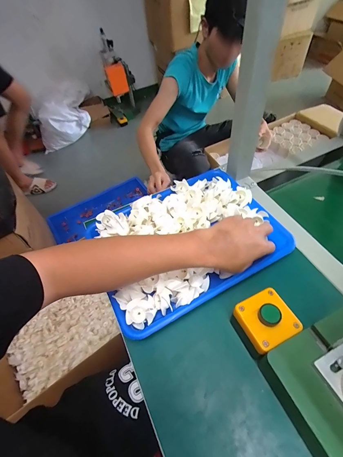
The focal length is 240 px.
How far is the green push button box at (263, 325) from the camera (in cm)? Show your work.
Endpoints: (251, 296), (281, 343)
Actual size ~ 8.1 cm
Size in pixels = sqrt((281 - 251)**2 + (343 - 296)**2) = 56 px
Distance from the camera = focal length * actual size / size in pixels = 240 * 8.1 / 56 = 34.7 cm
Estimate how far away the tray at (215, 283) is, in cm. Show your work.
Endpoints: (119, 329), (288, 230)
Actual size ~ 36.6 cm
Size in pixels = sqrt((288 - 119)**2 + (329 - 230)**2) = 196 px
Distance from the camera = focal length * actual size / size in pixels = 240 * 36.6 / 196 = 44.8 cm
